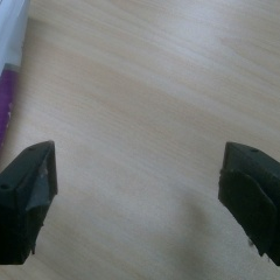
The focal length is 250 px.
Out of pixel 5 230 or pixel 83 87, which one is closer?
pixel 5 230

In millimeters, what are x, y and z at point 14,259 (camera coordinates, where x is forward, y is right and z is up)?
(63, -33, -31)

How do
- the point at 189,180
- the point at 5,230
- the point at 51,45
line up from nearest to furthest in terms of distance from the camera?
the point at 5,230
the point at 189,180
the point at 51,45

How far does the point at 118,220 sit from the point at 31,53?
0.119 metres

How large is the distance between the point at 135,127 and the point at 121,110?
14 mm

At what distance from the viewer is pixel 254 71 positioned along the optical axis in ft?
0.563

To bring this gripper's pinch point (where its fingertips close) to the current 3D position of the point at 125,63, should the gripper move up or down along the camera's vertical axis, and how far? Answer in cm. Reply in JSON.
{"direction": "up", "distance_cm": 5.5}

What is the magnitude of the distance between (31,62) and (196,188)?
0.123m

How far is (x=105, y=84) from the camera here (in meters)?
0.153

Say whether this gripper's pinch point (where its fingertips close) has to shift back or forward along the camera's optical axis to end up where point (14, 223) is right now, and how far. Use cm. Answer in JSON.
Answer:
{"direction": "back", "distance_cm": 5.2}

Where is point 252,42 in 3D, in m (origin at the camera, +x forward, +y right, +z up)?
(0.185, 0.078, 0.068)

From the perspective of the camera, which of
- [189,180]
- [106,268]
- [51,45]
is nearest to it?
[106,268]

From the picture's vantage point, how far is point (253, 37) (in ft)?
0.614

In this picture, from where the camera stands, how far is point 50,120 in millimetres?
137

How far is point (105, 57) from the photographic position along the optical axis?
0.534 feet

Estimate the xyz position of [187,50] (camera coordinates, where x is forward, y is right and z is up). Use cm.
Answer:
(17.4, 3.1, 6.0)

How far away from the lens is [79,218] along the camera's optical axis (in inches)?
4.53

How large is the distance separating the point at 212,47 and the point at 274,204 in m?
0.135

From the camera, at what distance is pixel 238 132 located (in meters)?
0.148

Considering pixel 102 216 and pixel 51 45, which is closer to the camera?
pixel 102 216

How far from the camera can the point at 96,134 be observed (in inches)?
5.36

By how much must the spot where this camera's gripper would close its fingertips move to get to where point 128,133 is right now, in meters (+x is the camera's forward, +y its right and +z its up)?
(0.026, -0.004, 0.010)

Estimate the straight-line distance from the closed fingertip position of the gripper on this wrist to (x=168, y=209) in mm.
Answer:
33

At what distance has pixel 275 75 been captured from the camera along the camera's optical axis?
0.172m

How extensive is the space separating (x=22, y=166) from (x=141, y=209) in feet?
0.220

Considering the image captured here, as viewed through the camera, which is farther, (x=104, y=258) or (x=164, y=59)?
(x=164, y=59)

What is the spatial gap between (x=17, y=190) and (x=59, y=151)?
0.072 metres
